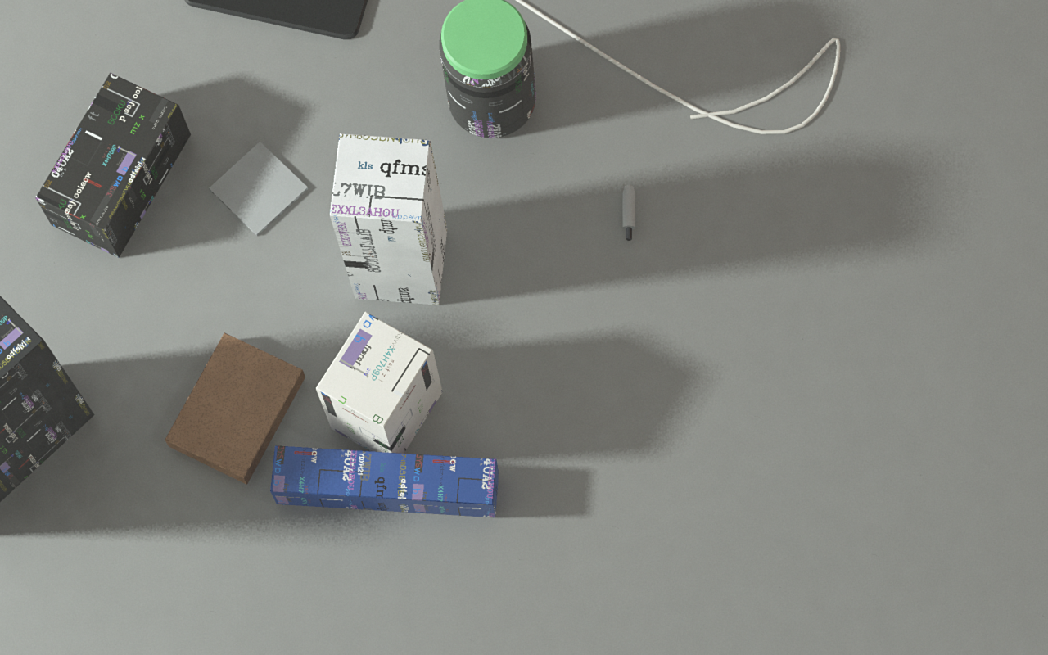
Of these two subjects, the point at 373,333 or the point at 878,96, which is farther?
the point at 878,96

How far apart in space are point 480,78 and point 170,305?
33.7cm

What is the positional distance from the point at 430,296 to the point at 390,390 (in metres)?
0.151

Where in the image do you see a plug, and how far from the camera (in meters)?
(629, 210), 2.346 meters

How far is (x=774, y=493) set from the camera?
7.468 feet

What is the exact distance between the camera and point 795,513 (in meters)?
2.270

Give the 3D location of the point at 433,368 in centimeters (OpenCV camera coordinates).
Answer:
(-7.4, 3.3, 223.6)

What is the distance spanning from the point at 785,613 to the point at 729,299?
27.5 centimetres

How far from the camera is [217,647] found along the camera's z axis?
225.4 cm

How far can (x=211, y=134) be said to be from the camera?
2.395 m

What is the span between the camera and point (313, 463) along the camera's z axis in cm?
225.3

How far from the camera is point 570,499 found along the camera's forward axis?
2.281 metres

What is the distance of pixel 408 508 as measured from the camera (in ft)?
7.440

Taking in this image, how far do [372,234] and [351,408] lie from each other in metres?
0.140

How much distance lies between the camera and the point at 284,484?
2.249 meters

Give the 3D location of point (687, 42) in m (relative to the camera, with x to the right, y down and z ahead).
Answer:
(0.143, -0.251, 2.404)
